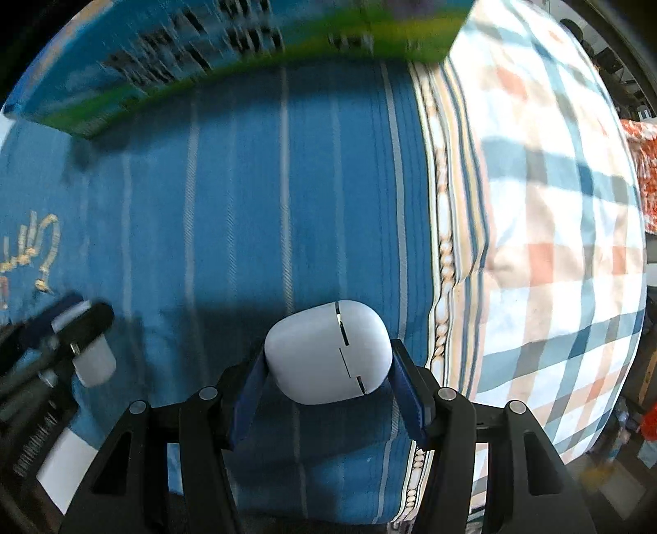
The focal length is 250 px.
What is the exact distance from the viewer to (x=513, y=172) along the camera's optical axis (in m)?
0.13

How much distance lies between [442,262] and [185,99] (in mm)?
209

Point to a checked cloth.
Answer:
(546, 230)

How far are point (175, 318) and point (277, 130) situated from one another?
0.14 meters

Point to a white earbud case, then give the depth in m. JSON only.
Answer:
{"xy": [327, 351], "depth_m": 0.092}

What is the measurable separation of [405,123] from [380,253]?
0.269ft

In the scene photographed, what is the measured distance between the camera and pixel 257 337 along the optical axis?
147 millimetres

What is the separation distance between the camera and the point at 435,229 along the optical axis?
136mm

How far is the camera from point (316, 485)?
0.16 metres

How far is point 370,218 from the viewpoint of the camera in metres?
0.14

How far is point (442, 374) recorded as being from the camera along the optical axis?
0.15 m

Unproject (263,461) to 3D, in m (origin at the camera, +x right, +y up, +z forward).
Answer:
(-0.052, -0.147, 0.160)

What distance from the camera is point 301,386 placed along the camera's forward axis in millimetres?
97

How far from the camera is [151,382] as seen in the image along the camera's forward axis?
15.7cm

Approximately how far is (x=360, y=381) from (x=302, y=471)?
0.14 m

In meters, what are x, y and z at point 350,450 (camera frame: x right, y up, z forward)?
(0.017, -0.127, 0.156)
